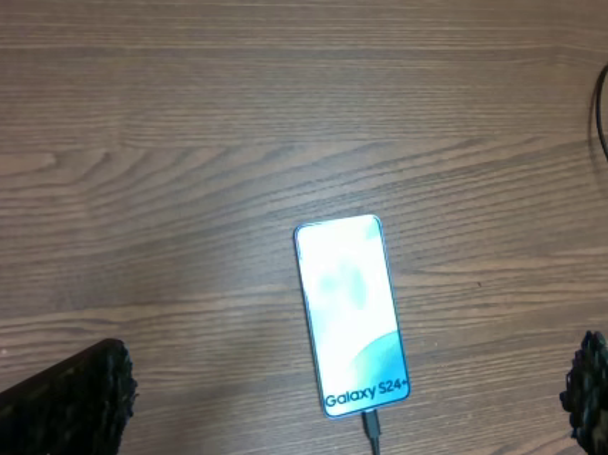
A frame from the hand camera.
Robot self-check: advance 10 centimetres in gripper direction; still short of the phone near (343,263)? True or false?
True.
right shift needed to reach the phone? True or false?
False.
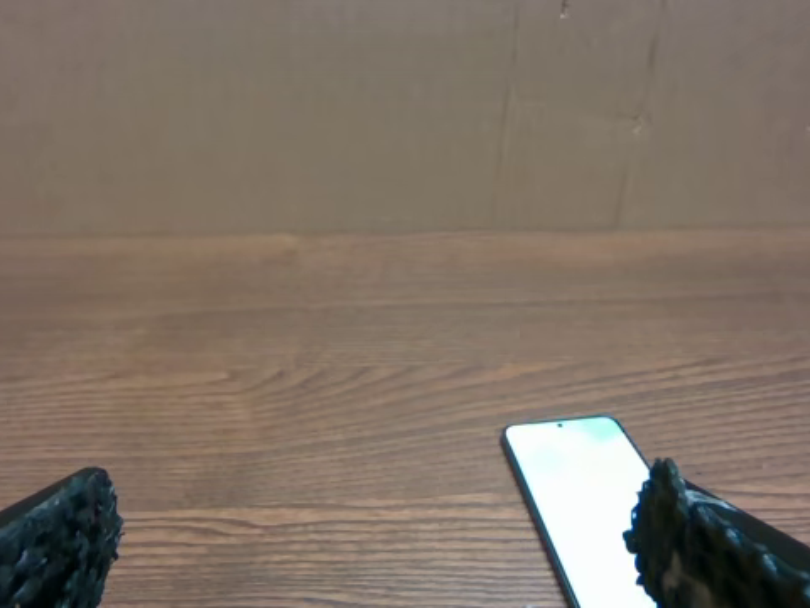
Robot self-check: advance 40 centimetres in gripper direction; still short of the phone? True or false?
False.
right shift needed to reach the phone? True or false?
True.
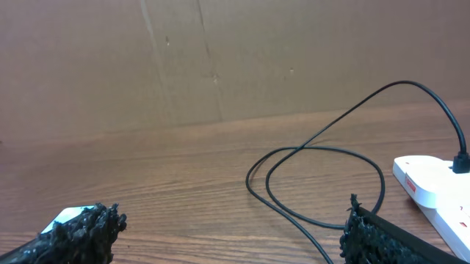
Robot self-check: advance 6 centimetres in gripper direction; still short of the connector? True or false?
True.
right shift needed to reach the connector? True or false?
True.
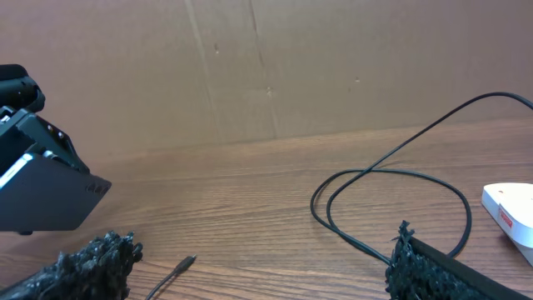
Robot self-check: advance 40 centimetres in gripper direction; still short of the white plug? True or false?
False.
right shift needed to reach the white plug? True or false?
True.
